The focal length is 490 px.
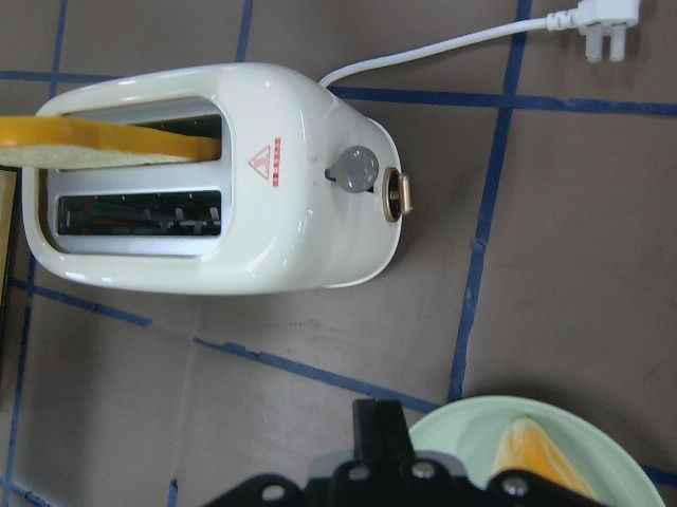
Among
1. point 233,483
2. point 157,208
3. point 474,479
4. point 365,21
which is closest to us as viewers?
point 157,208

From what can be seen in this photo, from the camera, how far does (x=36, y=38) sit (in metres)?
0.56

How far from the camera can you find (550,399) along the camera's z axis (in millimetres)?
350

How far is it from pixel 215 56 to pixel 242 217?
0.890ft

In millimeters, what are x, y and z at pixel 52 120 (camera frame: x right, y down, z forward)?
(-128, -59, 218)

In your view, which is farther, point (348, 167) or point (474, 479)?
point (474, 479)

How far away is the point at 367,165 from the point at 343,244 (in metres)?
0.05

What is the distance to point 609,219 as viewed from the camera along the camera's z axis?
0.34 meters

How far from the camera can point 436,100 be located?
382 millimetres

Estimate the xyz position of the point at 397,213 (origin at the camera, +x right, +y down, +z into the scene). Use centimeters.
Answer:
(4.0, -2.9, 35.3)

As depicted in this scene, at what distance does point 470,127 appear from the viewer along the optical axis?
37.3 cm

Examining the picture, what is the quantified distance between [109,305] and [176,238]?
27.9 centimetres

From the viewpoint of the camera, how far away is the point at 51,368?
21.55 inches

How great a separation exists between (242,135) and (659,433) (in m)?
0.33

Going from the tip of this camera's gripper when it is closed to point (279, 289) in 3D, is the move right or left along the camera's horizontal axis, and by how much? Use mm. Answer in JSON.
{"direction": "left", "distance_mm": 46}

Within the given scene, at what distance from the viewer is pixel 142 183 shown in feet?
0.96

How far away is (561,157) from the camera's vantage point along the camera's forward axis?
1.142 feet

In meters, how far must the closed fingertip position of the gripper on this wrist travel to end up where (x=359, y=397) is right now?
0.26

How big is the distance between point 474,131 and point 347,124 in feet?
0.41

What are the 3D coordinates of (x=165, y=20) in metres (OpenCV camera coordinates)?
(-0.174, -0.232, 0.487)

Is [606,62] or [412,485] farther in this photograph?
[606,62]

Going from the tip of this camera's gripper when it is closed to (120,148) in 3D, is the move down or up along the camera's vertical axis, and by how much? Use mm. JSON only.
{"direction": "up", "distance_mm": 110}

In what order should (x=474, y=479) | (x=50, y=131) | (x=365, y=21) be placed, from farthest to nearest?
(x=365, y=21)
(x=474, y=479)
(x=50, y=131)

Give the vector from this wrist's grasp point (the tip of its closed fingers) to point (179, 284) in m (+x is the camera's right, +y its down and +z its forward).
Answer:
(-0.104, -0.040, 0.120)

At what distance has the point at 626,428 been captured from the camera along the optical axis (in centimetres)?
33.1

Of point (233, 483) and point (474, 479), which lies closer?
point (474, 479)

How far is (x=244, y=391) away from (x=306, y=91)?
290 mm
